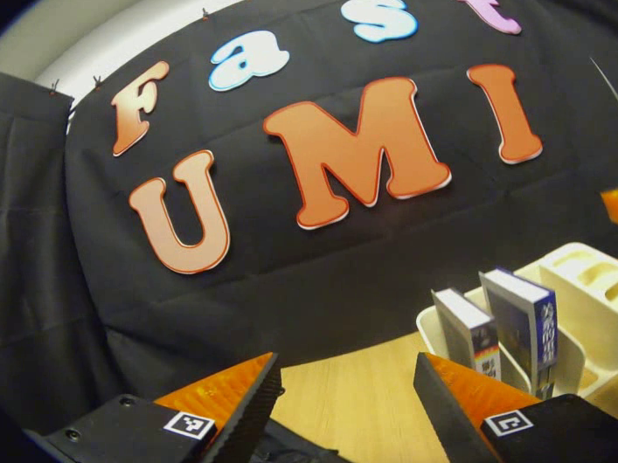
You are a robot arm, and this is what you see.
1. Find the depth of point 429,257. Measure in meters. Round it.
0.63
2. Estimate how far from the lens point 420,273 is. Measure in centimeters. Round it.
64
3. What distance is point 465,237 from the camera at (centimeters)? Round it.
60
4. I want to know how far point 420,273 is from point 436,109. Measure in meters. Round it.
0.45
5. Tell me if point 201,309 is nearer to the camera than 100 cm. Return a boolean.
True
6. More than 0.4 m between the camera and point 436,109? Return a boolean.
True
